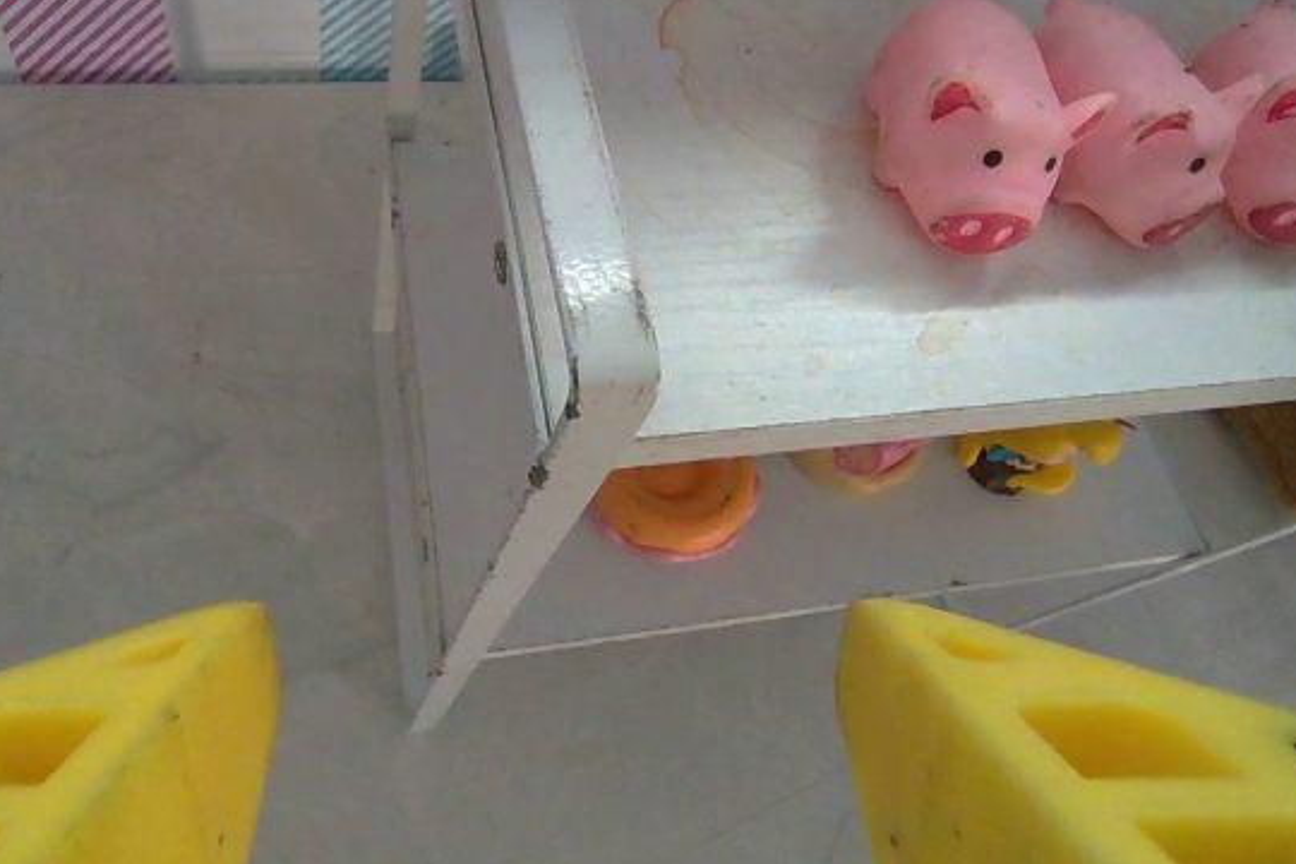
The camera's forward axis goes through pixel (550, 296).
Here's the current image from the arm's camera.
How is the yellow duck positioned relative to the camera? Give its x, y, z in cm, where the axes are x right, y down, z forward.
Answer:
(16.3, 5.9, 33.3)
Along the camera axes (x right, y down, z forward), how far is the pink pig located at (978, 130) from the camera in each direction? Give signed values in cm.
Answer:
(7.0, -2.7, 15.4)
